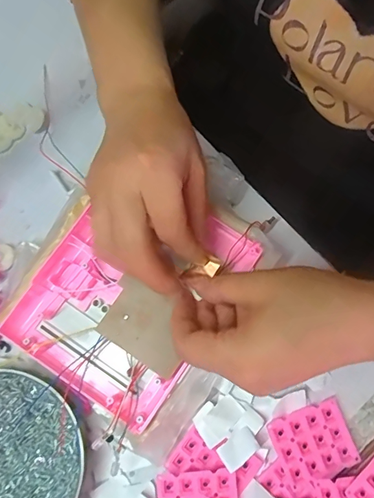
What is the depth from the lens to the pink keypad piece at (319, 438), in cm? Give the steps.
Edge pixels: (278, 456), (348, 427)
Real size across the line of sight ≈ 5.9 cm
Apparent size = √((348 - 278)² + (456 - 427)²) = 76 px
Focal length ≈ 410 px
Distance from the camera = focal length · real size / apparent size = 410 · 5.9 / 76 = 31.8 cm
